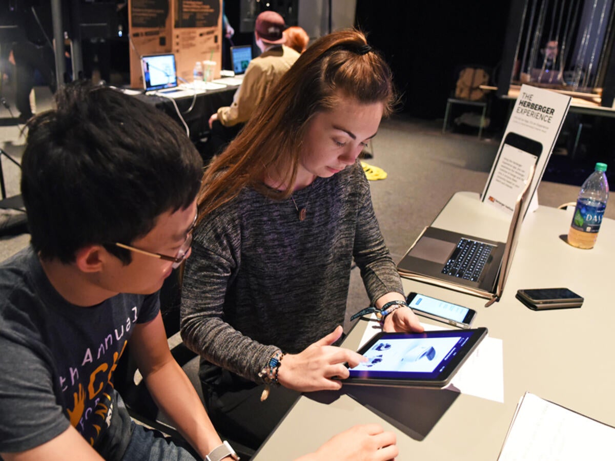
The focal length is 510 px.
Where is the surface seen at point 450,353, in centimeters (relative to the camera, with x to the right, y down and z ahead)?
(26, 22, 93)

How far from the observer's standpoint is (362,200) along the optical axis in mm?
1397

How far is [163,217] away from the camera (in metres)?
0.73

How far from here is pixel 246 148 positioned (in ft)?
3.86

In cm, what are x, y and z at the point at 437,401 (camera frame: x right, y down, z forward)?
(25, 33, 97)

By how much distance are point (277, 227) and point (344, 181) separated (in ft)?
0.82

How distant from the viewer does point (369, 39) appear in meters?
7.38

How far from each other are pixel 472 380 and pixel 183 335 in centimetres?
62

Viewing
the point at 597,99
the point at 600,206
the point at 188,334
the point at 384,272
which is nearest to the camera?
the point at 188,334

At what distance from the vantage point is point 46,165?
0.65 m

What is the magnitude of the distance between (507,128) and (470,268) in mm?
827

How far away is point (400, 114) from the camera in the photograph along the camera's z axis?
7547 mm

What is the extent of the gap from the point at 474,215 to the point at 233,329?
1.18m

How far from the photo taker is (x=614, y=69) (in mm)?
4137

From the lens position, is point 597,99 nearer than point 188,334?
No

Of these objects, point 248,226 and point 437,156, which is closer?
point 248,226

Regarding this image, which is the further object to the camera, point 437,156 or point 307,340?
point 437,156

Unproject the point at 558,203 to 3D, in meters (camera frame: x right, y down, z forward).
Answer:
(2.12, -0.23, 4.29)

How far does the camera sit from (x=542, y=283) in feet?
4.76

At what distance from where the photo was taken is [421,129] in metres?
6.73

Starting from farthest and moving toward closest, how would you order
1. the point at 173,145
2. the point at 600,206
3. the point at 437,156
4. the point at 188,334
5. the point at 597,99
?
the point at 437,156 → the point at 597,99 → the point at 600,206 → the point at 188,334 → the point at 173,145

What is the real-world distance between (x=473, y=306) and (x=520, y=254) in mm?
439

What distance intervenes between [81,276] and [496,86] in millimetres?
6390
